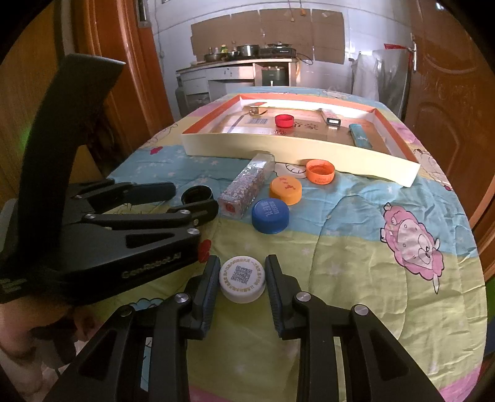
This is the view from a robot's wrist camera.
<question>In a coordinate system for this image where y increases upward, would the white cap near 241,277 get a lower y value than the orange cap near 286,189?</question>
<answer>yes</answer>
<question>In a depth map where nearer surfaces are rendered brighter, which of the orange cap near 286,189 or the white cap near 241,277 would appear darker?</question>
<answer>the orange cap</answer>
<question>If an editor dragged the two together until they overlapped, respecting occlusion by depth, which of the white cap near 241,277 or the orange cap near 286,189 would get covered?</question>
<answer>the orange cap</answer>
